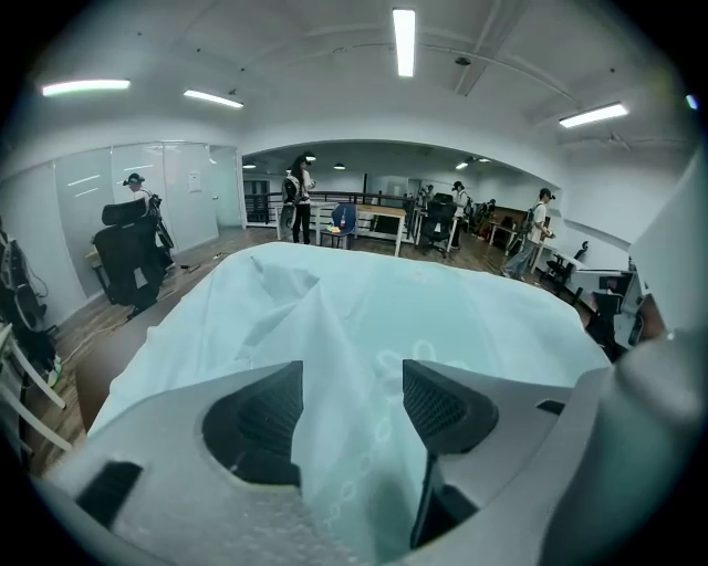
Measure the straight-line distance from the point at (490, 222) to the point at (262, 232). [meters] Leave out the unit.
7.15
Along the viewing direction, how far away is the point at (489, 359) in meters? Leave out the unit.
0.23
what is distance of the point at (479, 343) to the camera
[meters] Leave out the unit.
0.26
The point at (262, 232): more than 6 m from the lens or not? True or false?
false
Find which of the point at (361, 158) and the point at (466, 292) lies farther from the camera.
point at (361, 158)
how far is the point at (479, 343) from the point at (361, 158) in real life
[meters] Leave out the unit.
5.87
